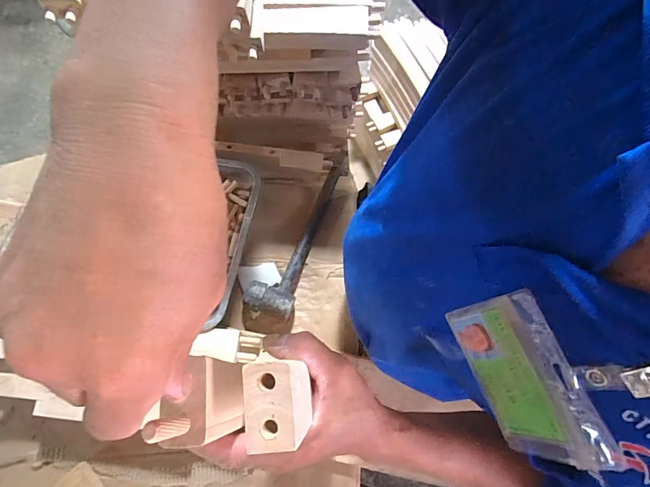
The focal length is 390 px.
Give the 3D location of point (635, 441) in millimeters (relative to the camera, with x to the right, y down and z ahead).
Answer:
(156, 100, 205)

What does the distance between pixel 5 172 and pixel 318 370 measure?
789 millimetres

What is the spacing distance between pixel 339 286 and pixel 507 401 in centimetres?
40.4

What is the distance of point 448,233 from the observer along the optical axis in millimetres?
291

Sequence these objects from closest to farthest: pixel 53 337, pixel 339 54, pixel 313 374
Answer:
pixel 53 337 < pixel 313 374 < pixel 339 54

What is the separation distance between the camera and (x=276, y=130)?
2.505 ft

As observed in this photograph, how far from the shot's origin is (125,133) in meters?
0.127

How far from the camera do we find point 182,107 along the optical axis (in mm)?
135

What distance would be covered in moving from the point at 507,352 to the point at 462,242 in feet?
0.250

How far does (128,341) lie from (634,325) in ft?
0.701

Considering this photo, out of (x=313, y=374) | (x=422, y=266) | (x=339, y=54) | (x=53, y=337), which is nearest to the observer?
(x=53, y=337)

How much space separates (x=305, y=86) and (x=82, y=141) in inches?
19.41

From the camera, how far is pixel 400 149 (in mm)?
382

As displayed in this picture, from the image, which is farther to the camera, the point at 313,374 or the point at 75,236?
the point at 313,374

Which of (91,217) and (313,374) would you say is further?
(313,374)

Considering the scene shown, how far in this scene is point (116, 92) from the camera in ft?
0.423

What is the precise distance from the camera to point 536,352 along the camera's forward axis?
232 millimetres

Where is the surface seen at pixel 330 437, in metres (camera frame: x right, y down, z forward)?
(0.004, 0.140, 0.280)

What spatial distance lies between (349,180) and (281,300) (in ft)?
0.988

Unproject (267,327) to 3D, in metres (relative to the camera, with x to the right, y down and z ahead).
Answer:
(-0.096, 0.139, 0.636)

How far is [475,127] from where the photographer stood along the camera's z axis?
0.809ft

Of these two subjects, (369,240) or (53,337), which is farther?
(369,240)

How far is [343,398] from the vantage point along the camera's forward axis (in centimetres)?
29.2
